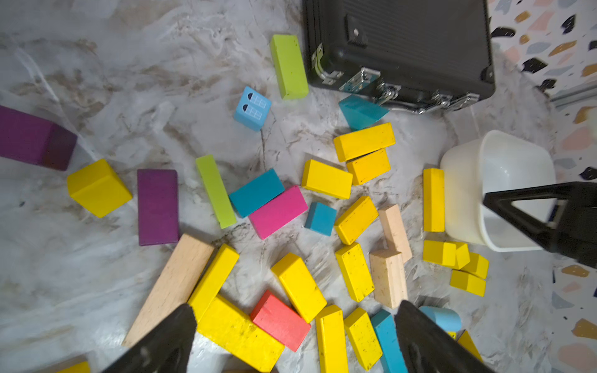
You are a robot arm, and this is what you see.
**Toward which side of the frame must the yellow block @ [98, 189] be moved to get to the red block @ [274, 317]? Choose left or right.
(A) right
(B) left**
A

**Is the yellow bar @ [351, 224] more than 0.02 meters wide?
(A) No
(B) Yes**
B

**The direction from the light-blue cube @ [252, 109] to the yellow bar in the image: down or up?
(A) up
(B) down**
B

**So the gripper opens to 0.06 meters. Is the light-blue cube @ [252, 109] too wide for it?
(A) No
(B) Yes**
A

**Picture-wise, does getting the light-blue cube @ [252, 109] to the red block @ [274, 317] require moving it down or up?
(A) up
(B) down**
B

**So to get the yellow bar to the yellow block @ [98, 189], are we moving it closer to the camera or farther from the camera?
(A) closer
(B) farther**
A

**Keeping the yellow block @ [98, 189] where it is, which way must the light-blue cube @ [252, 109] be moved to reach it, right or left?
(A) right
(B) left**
B

